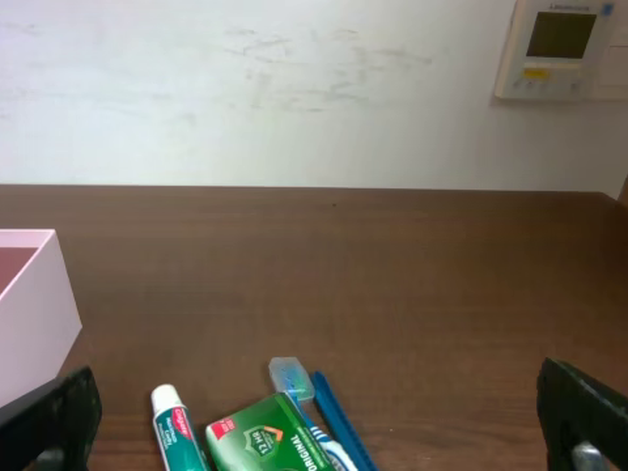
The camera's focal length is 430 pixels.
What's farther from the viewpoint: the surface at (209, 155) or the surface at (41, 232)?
The surface at (209, 155).

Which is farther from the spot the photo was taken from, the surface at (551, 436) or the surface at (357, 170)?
The surface at (357, 170).

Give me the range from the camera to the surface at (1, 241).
307 millimetres.

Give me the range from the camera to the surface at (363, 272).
450 millimetres.

